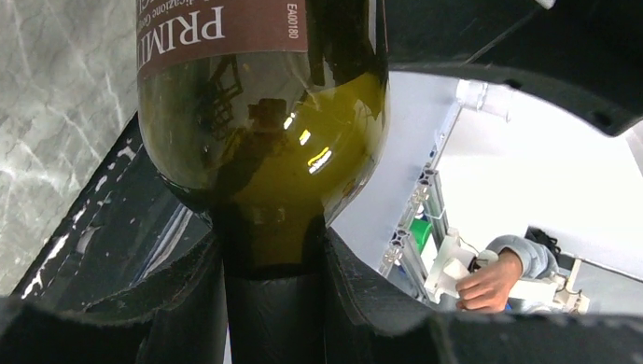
What is the direct line distance between the surface at (29, 161) and the wine bottle at (264, 135) (inches)? Roughly is fine. Digits only.
Answer:
6
Where along the depth axis is the wine bottle at (264, 135), counting from the camera (inches)? Roughly is fine. Digits only.
Answer:
4
In this photo, does the surface at (328, 39) lie less than 2 inches from the point the shot was taken from?
Answer:
No.
Need depth of the surface at (429, 68) from the camera. [inches] Roughly is fine. Digits only.
Answer:
6
Please give distance of the surface at (566, 107) from the surface at (345, 107). [inches] Roughly is fine. Digits only.
Answer:
4
From the camera, how far is the surface at (345, 107) (inches)? Roughly is fine. Digits only.
Answer:
4
